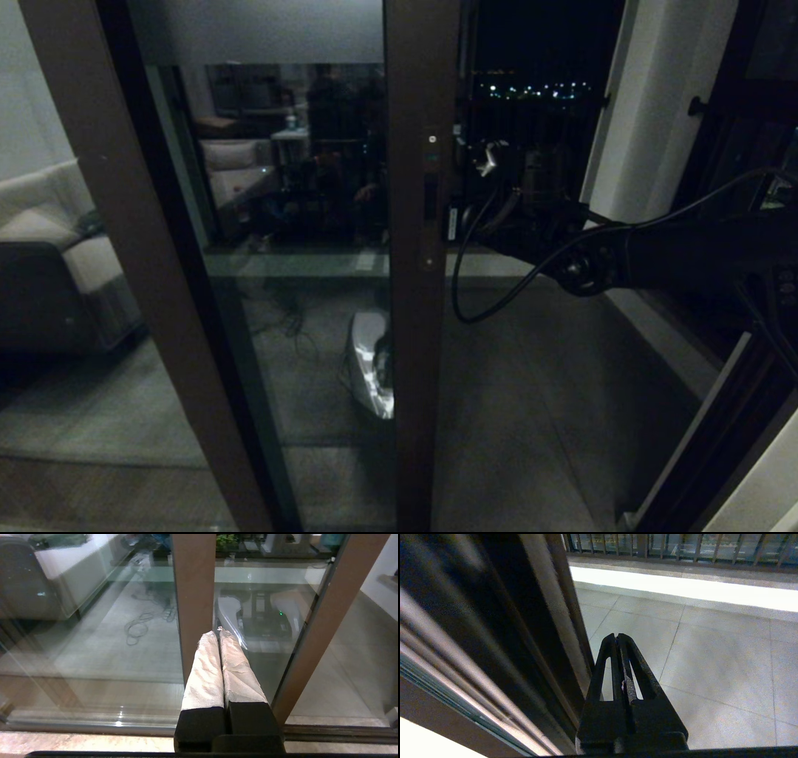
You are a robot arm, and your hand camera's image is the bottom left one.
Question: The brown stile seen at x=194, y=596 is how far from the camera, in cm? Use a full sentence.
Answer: The brown stile seen at x=194, y=596 lies at roughly 31.2 cm from the camera.

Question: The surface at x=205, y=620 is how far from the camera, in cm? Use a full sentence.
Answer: The surface at x=205, y=620 lies at roughly 34.6 cm from the camera.

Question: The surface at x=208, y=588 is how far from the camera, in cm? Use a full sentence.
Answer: The surface at x=208, y=588 lies at roughly 30.4 cm from the camera.

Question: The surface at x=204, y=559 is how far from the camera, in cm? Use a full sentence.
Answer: The surface at x=204, y=559 lies at roughly 27.3 cm from the camera.

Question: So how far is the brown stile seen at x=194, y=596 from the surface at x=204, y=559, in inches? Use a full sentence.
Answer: Going straight from the brown stile seen at x=194, y=596 to the surface at x=204, y=559 covers 2.3 in.

